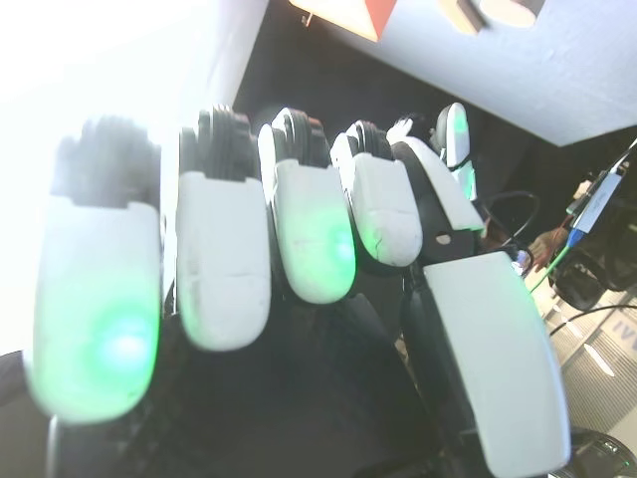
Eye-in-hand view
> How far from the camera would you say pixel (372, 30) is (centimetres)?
26.0 centimetres
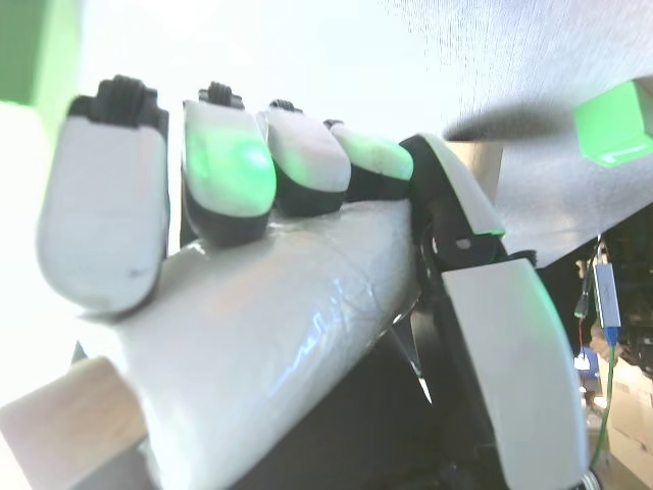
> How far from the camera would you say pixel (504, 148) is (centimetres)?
20.5 centimetres
